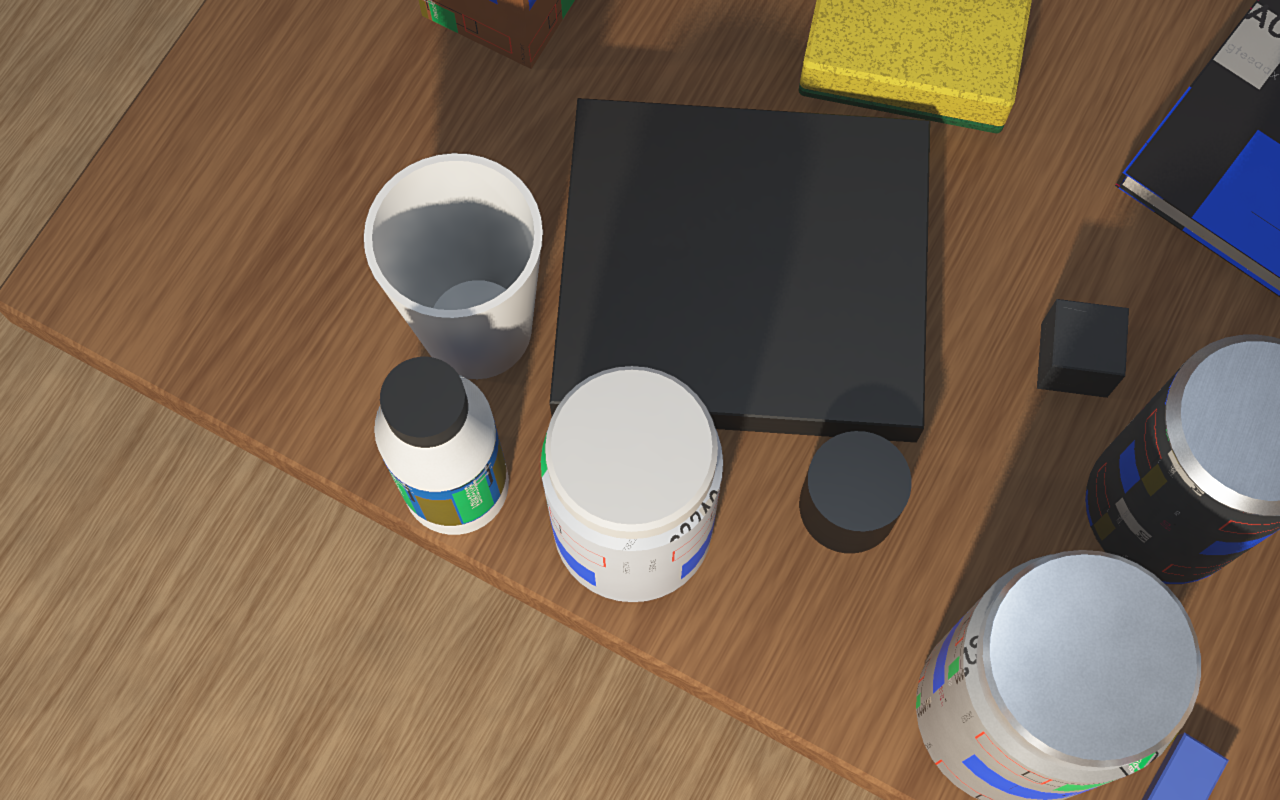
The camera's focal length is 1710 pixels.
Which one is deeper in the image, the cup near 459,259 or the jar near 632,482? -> The cup
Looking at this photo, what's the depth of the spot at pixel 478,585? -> 1366 mm
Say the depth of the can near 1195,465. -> 589 mm
